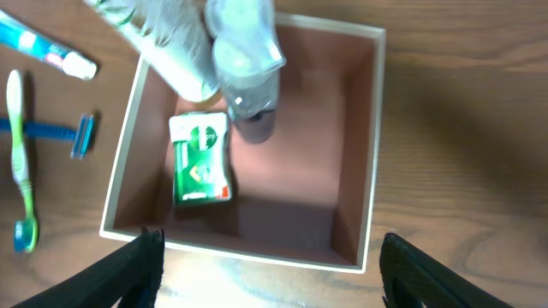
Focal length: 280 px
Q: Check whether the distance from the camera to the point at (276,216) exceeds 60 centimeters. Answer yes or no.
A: no
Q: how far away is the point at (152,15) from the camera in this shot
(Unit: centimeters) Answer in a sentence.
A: From the lens, the point at (152,15) is about 14.6 centimeters away.
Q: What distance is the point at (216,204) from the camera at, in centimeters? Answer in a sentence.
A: The point at (216,204) lies at roughly 28.8 centimeters from the camera.
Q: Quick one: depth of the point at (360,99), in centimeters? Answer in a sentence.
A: The estimated depth of the point at (360,99) from the camera is 25.7 centimeters.
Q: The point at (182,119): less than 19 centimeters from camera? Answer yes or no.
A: no
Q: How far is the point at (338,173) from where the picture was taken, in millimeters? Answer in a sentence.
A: The distance between the lens and the point at (338,173) is 296 millimeters.
